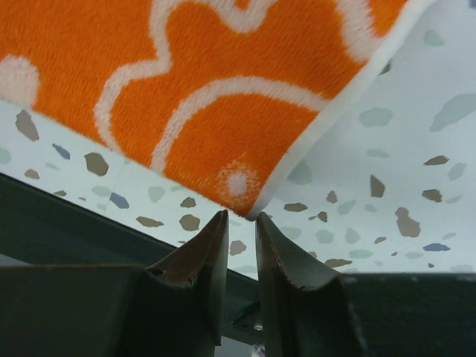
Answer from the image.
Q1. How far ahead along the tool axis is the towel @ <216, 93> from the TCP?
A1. 1.3 cm more.

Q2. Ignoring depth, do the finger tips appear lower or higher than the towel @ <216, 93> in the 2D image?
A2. In the 2D image, the finger tips appear lower than the towel @ <216, 93>.

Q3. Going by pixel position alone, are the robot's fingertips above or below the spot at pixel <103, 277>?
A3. The robot's fingertips appear above the spot at pixel <103, 277> in the picture.

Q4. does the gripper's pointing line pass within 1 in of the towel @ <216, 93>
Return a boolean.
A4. False

